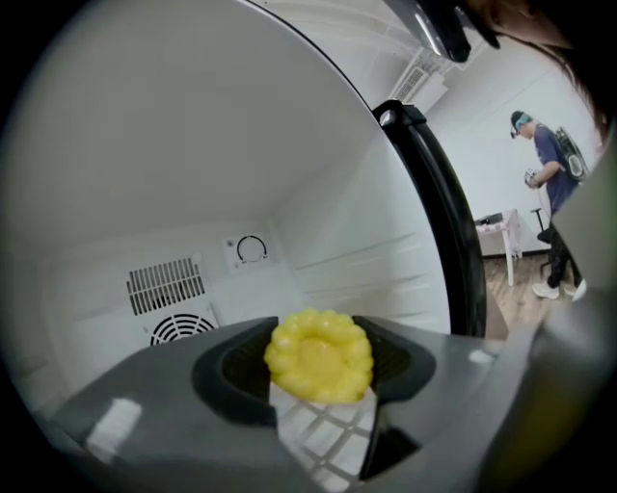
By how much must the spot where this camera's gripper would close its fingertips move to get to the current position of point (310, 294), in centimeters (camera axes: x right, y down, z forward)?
(-0.8, 2.5, 11.3)

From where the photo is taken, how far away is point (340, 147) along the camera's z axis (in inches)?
5.09

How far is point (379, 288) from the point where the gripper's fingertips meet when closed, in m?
0.08

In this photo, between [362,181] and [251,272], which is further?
[251,272]

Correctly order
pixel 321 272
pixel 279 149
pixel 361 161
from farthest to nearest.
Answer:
pixel 321 272 → pixel 361 161 → pixel 279 149

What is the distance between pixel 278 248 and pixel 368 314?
0.565 feet

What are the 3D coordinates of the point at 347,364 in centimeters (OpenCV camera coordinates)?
(2.6, 8.3, 8.2)

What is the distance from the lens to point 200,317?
0.14 meters

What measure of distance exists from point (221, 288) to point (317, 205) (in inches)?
6.63

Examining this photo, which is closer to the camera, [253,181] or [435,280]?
[435,280]

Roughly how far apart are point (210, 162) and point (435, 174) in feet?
0.66

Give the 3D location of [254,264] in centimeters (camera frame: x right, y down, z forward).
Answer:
(-8.7, 3.0, 21.3)

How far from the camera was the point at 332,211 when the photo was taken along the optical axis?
0.17m

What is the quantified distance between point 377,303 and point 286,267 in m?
0.15

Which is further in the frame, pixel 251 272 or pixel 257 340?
pixel 251 272

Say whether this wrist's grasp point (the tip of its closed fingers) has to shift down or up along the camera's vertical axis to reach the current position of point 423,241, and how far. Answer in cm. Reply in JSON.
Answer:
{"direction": "up", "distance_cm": 5.7}

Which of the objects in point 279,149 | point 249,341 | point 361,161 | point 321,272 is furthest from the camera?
point 321,272

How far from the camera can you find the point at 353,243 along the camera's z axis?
6.37 inches

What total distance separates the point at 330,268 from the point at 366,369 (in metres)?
0.12

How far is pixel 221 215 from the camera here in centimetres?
17.4

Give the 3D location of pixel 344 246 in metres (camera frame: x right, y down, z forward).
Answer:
(0.041, 0.003, 0.170)

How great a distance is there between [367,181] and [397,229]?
0.188ft

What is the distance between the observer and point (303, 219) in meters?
0.21

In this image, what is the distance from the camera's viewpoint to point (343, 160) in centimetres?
14.4

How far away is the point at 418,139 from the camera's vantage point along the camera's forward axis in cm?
11.0

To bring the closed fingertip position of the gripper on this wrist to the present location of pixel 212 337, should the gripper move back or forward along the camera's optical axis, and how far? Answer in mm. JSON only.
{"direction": "back", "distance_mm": 42}

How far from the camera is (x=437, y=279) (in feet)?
0.36
